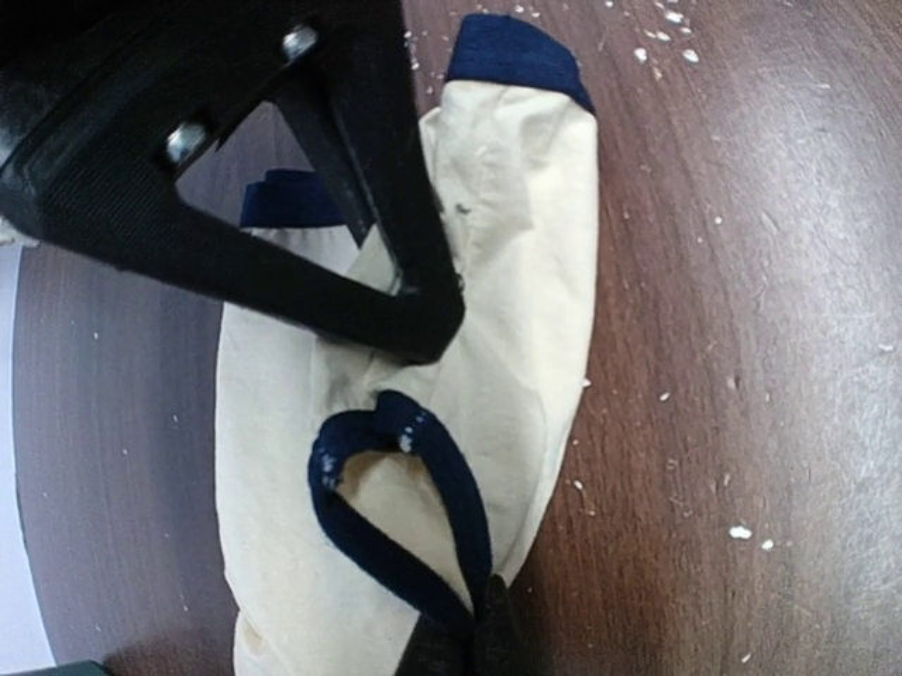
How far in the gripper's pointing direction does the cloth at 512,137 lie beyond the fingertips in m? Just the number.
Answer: 0.053
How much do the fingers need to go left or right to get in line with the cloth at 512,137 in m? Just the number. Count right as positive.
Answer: 0.010
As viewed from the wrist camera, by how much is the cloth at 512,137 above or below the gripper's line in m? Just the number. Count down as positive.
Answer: -0.090
